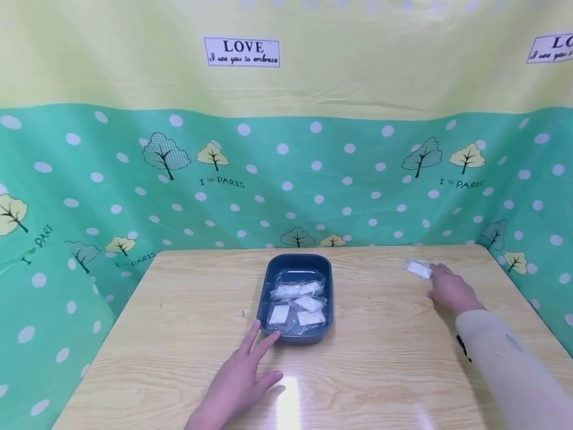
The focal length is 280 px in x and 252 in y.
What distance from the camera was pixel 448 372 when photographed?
534mm

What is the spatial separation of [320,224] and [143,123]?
49.6cm

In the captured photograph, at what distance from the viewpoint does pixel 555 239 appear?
600mm

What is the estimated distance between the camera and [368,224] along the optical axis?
79.0 centimetres

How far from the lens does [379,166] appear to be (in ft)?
2.196

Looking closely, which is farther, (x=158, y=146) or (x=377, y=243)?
(x=377, y=243)

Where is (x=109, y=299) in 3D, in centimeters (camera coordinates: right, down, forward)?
(-51.8, 27.3, 85.3)

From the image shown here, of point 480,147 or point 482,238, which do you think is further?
point 482,238

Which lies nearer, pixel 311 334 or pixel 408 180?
pixel 311 334

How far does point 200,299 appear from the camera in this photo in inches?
28.41

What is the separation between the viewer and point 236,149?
63.4 cm

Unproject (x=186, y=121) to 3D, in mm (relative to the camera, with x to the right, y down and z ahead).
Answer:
(-213, -223, 613)

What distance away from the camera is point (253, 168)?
65.8cm

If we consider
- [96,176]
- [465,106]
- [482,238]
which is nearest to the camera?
[465,106]

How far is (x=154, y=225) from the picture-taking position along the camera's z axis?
0.812m

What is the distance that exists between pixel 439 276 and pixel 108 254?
867 mm

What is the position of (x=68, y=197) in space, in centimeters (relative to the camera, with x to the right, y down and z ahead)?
(-49.5, -4.3, 66.7)

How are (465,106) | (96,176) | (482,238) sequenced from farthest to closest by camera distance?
(482,238) → (96,176) → (465,106)

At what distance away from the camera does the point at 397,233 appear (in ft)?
2.659

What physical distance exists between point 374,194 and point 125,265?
748 millimetres

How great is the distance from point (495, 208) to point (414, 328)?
445 mm

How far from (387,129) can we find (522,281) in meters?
0.554

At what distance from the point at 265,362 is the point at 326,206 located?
42.4 centimetres
